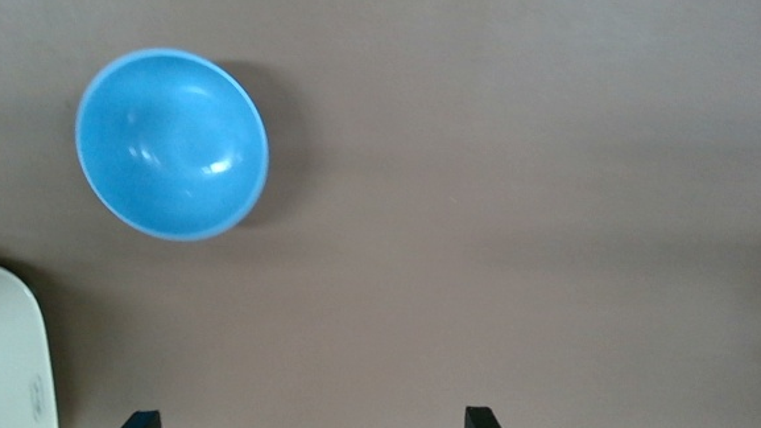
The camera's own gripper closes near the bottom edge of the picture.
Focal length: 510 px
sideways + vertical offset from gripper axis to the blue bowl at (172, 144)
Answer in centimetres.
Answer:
Left by 13.0 cm, up by 10.4 cm
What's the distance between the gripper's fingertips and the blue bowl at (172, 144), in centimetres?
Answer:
About 30.1 cm
